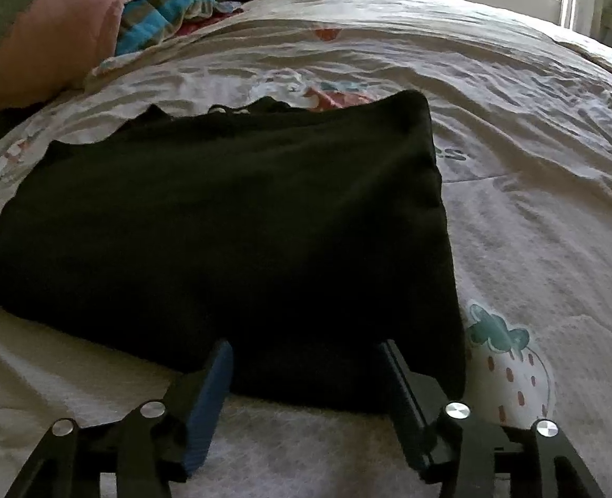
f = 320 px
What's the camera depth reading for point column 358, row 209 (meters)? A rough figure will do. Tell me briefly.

Point column 358, row 209 is at a depth of 0.15 metres.

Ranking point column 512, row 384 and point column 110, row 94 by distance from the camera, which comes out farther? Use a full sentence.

Depth comparison of point column 512, row 384 and point column 110, row 94: the farther is point column 110, row 94.

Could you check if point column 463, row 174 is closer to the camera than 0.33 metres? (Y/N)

Y

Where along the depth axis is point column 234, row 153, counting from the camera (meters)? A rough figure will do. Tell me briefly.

Point column 234, row 153 sits 0.21 metres from the camera.

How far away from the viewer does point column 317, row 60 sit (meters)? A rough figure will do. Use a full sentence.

Measured from the camera, point column 317, row 60 is 0.37 metres away.

